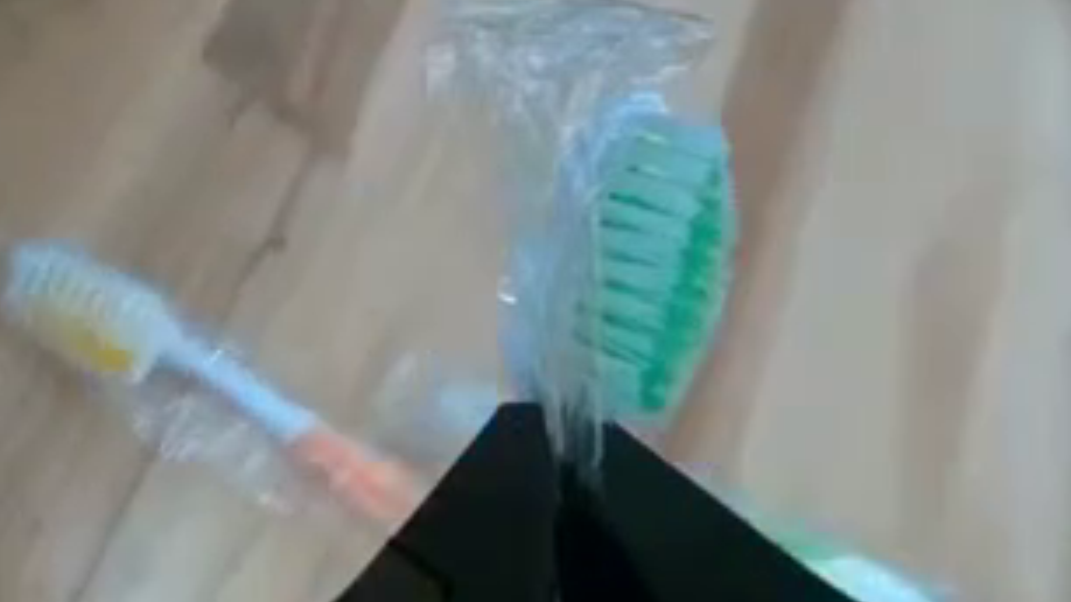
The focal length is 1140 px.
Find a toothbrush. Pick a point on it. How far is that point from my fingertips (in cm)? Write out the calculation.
Where the fingertips would meet: at (550, 450), depth ≈ 10.9 cm
Toothbrush: at (96, 316), depth ≈ 21.7 cm
Forward = object depth - fingertip depth = 21.7 - 10.9 = 10.8 cm
Right of the fingertips ≈ -7.6 cm
Down from the fingertips ≈ -0.7 cm
Total distance = √(forward² + right² + down²) = √(10.8² + (-7.6)² + (-0.7)²) = 13.2 cm
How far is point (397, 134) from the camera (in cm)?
26.4
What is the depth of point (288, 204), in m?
0.245
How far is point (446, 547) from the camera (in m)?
0.074
